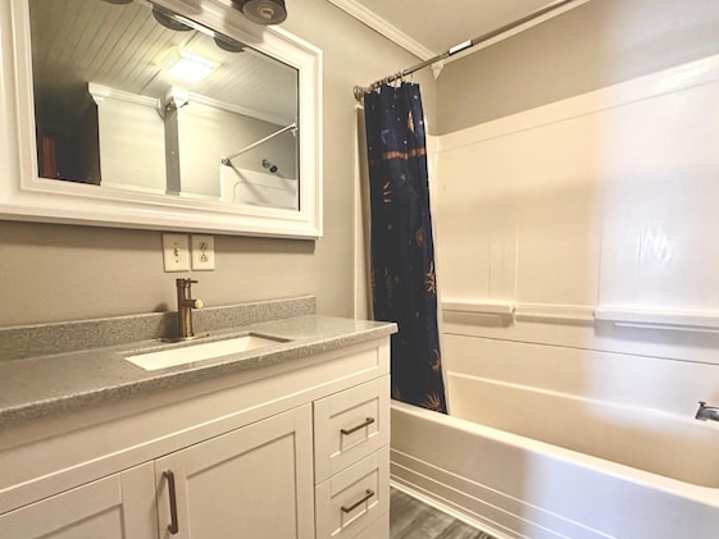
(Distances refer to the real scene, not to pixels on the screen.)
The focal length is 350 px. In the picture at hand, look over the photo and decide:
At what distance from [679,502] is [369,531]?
0.96 meters

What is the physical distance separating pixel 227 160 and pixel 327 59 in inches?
30.6

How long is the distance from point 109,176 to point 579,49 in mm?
2167

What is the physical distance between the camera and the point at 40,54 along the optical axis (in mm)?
911

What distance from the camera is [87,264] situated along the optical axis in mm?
1026

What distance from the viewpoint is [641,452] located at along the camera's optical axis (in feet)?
5.10

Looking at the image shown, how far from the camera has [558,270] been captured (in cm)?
180

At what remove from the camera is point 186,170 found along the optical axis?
1192 millimetres

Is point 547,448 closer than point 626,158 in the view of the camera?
Yes

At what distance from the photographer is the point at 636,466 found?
1.56 m

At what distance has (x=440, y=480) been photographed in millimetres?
1563

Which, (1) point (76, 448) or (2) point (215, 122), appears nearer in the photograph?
(1) point (76, 448)

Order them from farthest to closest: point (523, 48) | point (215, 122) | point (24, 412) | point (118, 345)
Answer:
1. point (523, 48)
2. point (215, 122)
3. point (118, 345)
4. point (24, 412)

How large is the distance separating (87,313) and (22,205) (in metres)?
0.32

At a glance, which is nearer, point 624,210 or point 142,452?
point 142,452

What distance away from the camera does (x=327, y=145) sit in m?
1.68

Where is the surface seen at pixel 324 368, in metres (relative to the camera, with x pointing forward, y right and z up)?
(1.08, -0.10, -0.30)

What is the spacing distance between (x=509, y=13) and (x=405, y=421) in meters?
2.17

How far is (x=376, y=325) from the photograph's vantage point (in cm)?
128

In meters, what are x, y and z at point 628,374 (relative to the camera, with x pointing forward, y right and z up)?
(1.61, 1.24, -0.48)

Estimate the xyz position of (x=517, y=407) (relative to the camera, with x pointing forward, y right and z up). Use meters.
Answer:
(1.94, 0.87, -0.76)

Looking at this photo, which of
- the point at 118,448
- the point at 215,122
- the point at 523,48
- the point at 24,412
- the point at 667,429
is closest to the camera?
the point at 24,412

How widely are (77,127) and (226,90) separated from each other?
0.51 meters
